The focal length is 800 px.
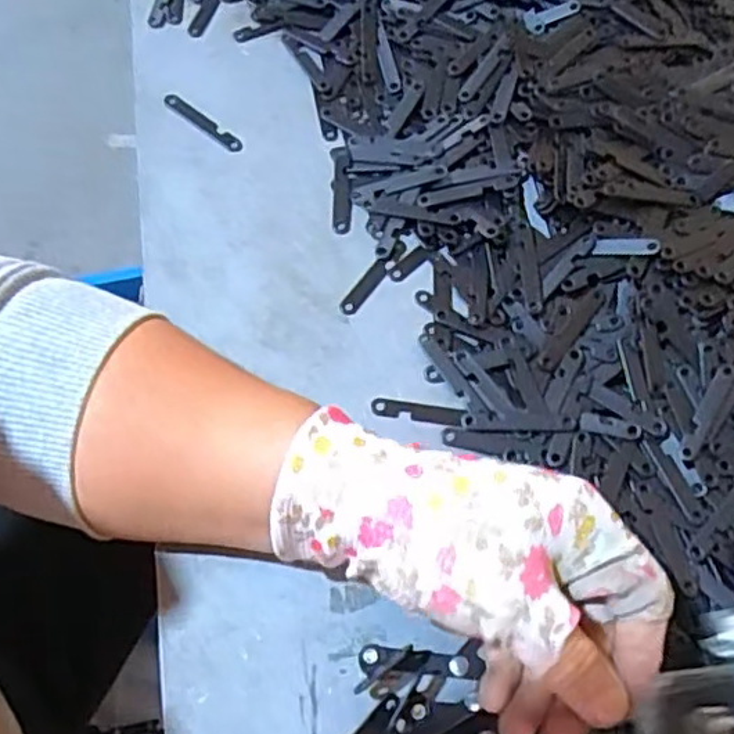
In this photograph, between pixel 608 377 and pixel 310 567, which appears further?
pixel 608 377

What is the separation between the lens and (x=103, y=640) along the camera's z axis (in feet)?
1.73

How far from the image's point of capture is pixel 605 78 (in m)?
0.43

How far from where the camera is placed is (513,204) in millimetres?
414

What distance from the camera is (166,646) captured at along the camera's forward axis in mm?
325

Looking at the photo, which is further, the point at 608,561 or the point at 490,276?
the point at 490,276

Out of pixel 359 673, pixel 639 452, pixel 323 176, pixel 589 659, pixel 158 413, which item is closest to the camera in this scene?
pixel 589 659

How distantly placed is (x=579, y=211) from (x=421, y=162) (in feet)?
0.28

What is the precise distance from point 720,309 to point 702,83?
132 mm

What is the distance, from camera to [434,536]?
0.881 feet

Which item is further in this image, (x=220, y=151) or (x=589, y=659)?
(x=220, y=151)

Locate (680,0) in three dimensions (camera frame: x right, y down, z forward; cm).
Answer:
(18.0, -21.1, 46.4)

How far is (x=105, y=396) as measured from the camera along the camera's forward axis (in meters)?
0.29

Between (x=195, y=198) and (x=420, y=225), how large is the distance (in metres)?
0.12

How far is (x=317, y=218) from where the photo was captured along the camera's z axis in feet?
1.37

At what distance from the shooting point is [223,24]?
1.534ft

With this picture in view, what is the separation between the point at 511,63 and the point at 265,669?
334 millimetres

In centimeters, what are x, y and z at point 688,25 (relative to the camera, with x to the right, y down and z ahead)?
(18.3, -19.4, 45.9)

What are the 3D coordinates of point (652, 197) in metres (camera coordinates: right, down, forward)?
(0.146, -0.087, 0.412)

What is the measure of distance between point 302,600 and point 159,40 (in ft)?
1.05

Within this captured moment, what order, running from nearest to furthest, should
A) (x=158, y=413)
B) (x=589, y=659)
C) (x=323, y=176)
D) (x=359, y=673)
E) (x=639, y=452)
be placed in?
(x=589, y=659)
(x=158, y=413)
(x=359, y=673)
(x=639, y=452)
(x=323, y=176)

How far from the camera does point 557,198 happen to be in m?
0.41

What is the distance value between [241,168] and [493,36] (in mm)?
163
